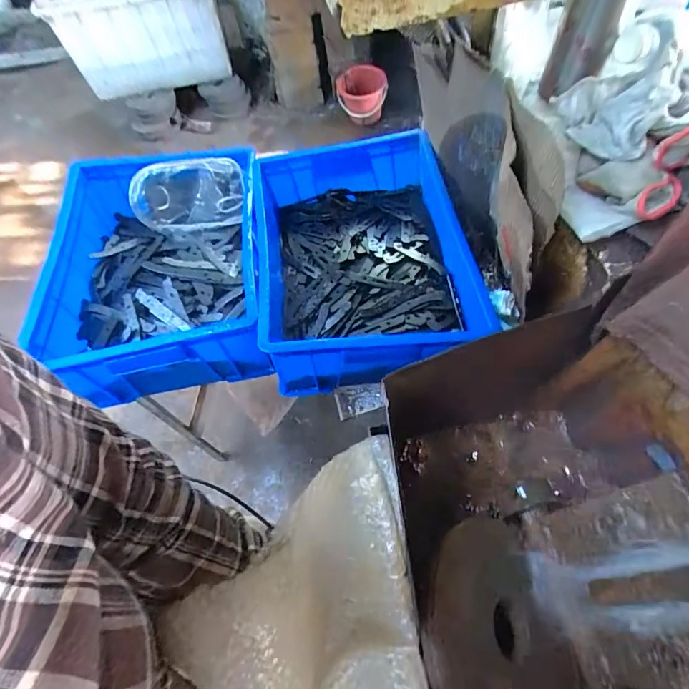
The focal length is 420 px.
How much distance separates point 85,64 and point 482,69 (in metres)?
2.001

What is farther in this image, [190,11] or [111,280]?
[190,11]

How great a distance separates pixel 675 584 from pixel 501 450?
249 millimetres

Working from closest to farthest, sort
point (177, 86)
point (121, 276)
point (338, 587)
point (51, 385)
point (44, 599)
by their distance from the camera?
point (44, 599), point (51, 385), point (338, 587), point (121, 276), point (177, 86)

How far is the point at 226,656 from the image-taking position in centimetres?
34.1

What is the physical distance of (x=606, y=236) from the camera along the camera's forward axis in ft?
1.269

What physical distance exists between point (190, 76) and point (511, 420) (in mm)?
2155

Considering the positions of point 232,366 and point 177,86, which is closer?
point 232,366

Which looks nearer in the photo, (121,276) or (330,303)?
(330,303)

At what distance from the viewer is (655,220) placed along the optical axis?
0.371 metres

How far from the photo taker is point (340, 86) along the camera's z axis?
175.1 centimetres

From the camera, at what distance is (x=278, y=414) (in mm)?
1134

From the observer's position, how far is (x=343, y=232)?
2.312ft

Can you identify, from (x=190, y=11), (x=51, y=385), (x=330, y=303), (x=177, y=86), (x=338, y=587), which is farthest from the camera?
(x=177, y=86)

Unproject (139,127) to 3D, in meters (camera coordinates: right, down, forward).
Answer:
(-0.987, -1.055, 2.131)

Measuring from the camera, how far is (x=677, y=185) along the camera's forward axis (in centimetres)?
36.4

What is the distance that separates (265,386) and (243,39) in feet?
6.085

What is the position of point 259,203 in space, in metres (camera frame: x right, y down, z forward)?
(-0.130, -0.220, 0.669)

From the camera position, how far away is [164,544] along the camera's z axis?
33.4 centimetres

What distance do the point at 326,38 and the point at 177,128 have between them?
34.86 inches

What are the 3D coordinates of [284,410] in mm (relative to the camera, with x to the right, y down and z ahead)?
(-156, 178, 1132)

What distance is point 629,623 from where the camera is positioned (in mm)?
336

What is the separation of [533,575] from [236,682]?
0.291 m
